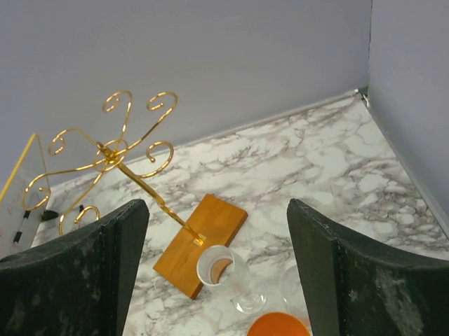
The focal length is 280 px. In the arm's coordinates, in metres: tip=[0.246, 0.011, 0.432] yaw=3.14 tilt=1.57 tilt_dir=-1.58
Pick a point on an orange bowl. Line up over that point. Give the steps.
Orange bowl: pixel (271, 323)
Spot straight below the gripper: (292, 313)
Gap right in the picture: about -0.027 m
Gap up in the picture: about -0.007 m
Picture right, in the arm's axes = (cos(yaw), sin(yaw)) = (cos(3.14), sin(3.14)) = (-1.000, 0.002)
Picture up, in the arm's axes = (-sin(yaw), cos(yaw)) = (-0.002, -1.000)
Move = gap right * picture right + gap up * picture up = -0.027 * (-1.000, 0.002) + (-0.007) * (-0.002, -1.000) = (0.027, 0.007) m
New position = tip + move = (0.246, 0.011) + (0.027, 0.007) = (0.273, 0.018) m
Distance to move = sqrt(0.027^2 + 0.007^2) = 0.028 m
Lined up before moving (within 0.02 m)? 0.028 >= 0.02, so no
